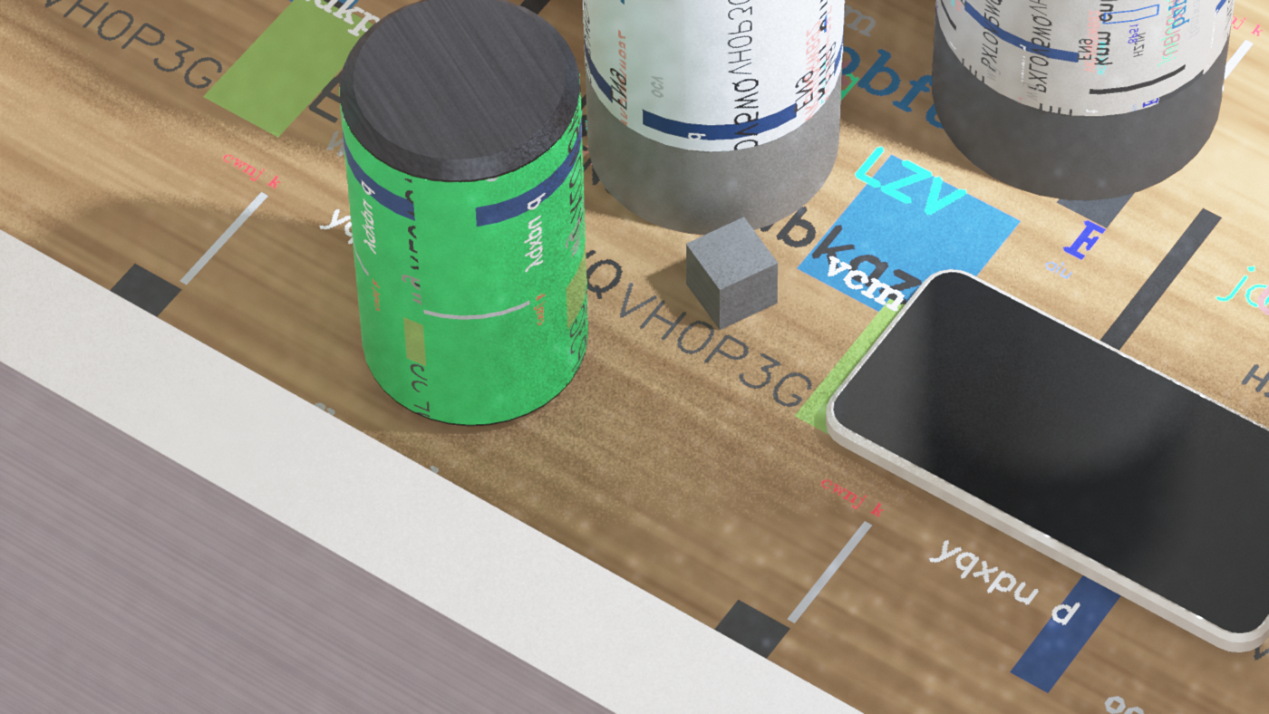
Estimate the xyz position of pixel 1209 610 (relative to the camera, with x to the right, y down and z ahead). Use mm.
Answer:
(161, 71, 1421)

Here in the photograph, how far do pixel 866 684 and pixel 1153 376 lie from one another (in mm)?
131

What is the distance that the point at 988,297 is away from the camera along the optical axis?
1.487 metres

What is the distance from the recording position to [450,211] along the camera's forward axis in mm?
1386

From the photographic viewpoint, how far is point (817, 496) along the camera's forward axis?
57.30 inches

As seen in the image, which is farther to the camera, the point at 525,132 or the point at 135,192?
the point at 135,192

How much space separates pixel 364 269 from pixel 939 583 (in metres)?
0.185

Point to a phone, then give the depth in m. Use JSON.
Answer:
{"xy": [1070, 452], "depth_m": 1.453}

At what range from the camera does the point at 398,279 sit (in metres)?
1.420

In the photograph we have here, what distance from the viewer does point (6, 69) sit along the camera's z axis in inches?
61.16

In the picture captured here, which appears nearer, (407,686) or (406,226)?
(407,686)

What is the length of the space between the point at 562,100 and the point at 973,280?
16.5 cm

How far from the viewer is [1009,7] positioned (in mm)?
1459

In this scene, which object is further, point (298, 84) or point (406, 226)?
point (298, 84)

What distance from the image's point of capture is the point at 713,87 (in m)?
1.456

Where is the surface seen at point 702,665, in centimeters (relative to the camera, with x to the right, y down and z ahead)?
(1.0, 4.5, 74.6)

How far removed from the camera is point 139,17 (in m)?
1.565

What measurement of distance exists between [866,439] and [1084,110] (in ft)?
0.389
